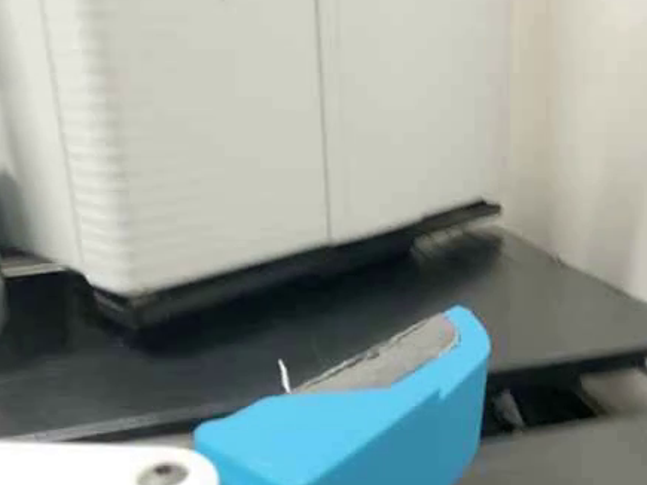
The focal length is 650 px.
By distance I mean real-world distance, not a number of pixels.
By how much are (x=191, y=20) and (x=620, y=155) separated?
0.935 ft

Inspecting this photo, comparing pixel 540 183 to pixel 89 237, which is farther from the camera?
pixel 540 183

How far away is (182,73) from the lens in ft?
1.01

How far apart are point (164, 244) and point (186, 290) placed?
3.0cm

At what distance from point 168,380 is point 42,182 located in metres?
0.13

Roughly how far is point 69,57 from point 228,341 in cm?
15.6

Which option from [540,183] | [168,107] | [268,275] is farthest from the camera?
[540,183]

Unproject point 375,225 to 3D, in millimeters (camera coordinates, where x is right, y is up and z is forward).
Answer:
(33, 11, 404)

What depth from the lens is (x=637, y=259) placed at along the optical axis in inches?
16.34

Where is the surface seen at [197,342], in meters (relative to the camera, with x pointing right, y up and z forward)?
(-0.066, -0.053, 0.350)

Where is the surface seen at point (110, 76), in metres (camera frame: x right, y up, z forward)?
(-0.091, 0.072, 0.290)

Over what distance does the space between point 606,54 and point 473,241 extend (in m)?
0.16

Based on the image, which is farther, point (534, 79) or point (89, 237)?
point (534, 79)

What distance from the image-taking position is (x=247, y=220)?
1.129 ft

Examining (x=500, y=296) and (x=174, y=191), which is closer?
(x=174, y=191)

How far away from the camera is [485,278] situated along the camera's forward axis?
40.2cm

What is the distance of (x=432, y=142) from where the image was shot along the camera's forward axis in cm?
42.2

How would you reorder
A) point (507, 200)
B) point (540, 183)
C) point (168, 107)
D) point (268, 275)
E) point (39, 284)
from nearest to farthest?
point (168, 107) < point (268, 275) < point (39, 284) < point (540, 183) < point (507, 200)

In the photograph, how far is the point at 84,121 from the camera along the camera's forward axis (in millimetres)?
301

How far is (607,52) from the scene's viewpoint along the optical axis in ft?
1.38

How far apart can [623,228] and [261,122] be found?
0.836 ft

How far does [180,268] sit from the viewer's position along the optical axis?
325 millimetres

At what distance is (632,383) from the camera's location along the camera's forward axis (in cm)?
31.9
